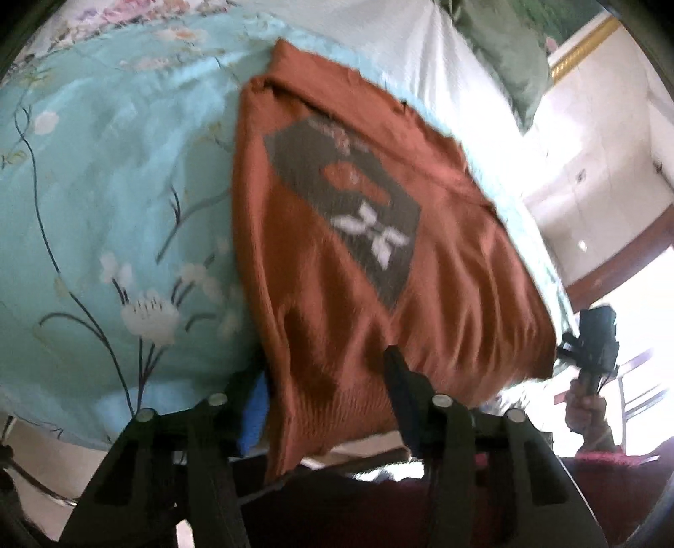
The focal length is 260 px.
(1) From where this photo was taken, how far away is point (273, 167), in mm? A rough figure will do. Return JSON.
Solution: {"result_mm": 165}
(2) From where this photo was taken, how far away is point (407, 215), in mm? A rough figure will do. Return JSON.
Solution: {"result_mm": 222}
(3) From where this photo was taken, how far away is point (161, 423), in mm? A rough figure will do. Return JSON.
Solution: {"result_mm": 61}
(4) From where this photo was taken, how far away is point (279, 323), in mm? A rough figure will do. Return JSON.
Solution: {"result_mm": 118}
(5) From where this photo was taken, how far away is point (159, 164), in mm? A rough figure will do. Return JSON.
Solution: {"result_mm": 119}
(6) From where this photo was taken, how far away is point (110, 259), in mm? A rough figure will do. Return JSON.
Solution: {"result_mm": 94}
